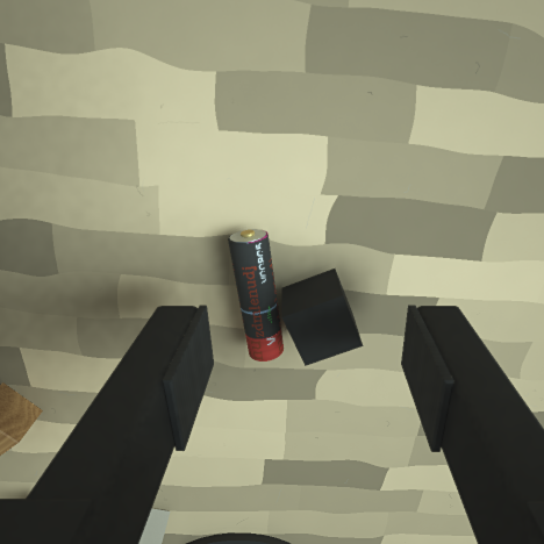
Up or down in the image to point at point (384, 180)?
up
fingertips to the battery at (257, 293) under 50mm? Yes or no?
Yes
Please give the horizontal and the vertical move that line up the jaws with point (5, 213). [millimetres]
107 to the left; 32 up
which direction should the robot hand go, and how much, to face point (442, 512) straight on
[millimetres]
76 to the right; 141 down
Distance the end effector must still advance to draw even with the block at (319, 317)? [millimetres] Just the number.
11
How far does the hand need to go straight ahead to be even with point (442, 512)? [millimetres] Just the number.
36
